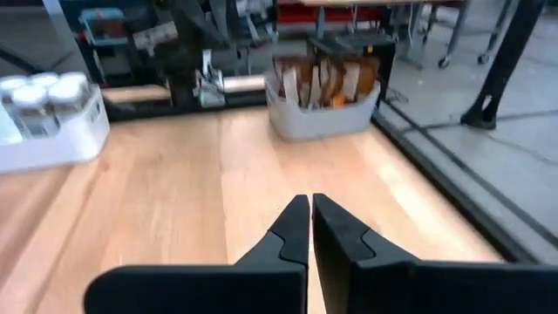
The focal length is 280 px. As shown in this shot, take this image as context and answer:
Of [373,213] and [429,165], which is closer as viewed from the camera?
[373,213]

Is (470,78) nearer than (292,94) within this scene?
No

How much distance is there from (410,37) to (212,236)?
13.293 feet

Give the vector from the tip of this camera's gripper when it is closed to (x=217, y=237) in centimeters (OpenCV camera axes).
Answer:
(-8.7, 7.8, 23.3)

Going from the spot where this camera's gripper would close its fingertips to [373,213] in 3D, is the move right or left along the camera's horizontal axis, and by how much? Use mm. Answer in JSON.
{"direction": "right", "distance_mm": 112}

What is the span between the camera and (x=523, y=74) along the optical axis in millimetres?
3099

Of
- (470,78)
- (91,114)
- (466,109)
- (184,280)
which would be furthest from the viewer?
(470,78)

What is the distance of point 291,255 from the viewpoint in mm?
62

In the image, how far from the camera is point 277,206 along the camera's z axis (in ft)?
1.26

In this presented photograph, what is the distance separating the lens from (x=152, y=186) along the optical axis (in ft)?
1.38

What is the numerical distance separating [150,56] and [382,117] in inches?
16.15

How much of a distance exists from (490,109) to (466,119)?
0.543 feet

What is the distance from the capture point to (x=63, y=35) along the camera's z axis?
3.71 metres

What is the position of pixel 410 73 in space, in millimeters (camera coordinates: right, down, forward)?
(1481, -967, 3210)

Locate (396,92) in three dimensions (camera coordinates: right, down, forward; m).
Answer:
(1.149, -0.658, 2.794)

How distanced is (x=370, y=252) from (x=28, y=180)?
549 millimetres

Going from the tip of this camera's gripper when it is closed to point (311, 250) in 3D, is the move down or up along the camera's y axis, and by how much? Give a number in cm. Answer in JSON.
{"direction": "down", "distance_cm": 8.2}

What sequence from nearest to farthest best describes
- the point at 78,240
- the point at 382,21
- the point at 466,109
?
the point at 78,240, the point at 466,109, the point at 382,21

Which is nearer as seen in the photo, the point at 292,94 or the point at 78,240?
the point at 78,240

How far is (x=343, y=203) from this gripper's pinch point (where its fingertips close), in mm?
290

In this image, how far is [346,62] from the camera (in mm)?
508

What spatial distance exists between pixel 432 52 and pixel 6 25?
5.88 metres

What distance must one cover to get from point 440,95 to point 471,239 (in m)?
2.80

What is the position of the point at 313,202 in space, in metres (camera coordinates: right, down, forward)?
(0.012, 0.016, 0.102)

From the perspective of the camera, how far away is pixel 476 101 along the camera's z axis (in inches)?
86.65

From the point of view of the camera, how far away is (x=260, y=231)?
1.143 ft

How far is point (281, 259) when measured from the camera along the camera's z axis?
6.0cm
